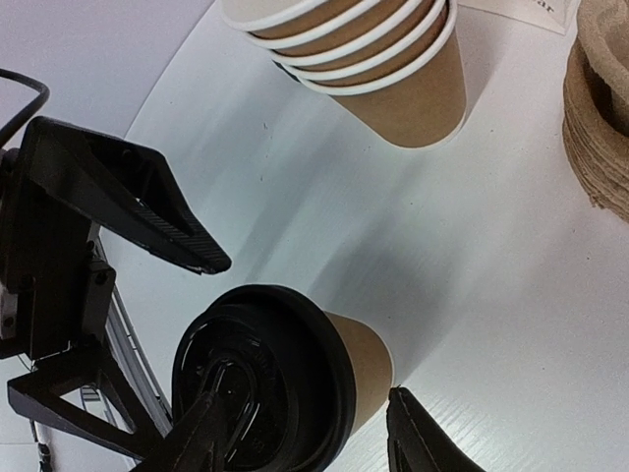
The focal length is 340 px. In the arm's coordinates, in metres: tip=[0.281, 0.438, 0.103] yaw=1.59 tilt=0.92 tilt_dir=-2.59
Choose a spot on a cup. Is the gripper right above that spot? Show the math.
Cup: pixel (300, 374)
Where the gripper would land: (330, 401)
Gap right in the image ~ -0.008 m
Gap up in the image ~ 0.010 m
Image right, in the arm's axes = (cos(yaw), sin(yaw)) = (cos(1.59), sin(1.59)) = (-0.019, 1.000)
Image up, in the arm's axes = (-sin(yaw), cos(yaw)) = (-1.000, -0.019)
Move = gap right * image right + gap up * image up = -0.008 * (-0.019, 1.000) + 0.010 * (-1.000, -0.019) = (-0.010, -0.008) m
Target = tip + move = (0.281, 0.438) + (-0.010, -0.008) = (0.271, 0.430) m
Length of the move = sqrt((-0.010)**2 + (-0.008)**2) = 0.013 m
Lined up (within 0.02 m)? 0.013 < 0.02, so yes
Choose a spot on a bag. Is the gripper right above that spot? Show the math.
Bag: pixel (553, 15)
Where the gripper would land: (330, 401)
Gap right in the image ~ 0.142 m
Gap up in the image ~ 0.203 m
Image right, in the arm's axes = (cos(yaw), sin(yaw)) = (cos(1.59), sin(1.59)) = (-0.019, 1.000)
Image up, in the arm's axes = (-sin(yaw), cos(yaw)) = (-1.000, -0.019)
Move = gap right * image right + gap up * image up = 0.142 * (-0.019, 1.000) + 0.203 * (-1.000, -0.019) = (-0.206, 0.138) m
Target = tip + move = (0.281, 0.438) + (-0.206, 0.138) = (0.075, 0.576) m
Length of the move = sqrt((-0.206)**2 + 0.138**2) = 0.248 m
Lined up (within 0.02 m)? 0.248 >= 0.02, so no
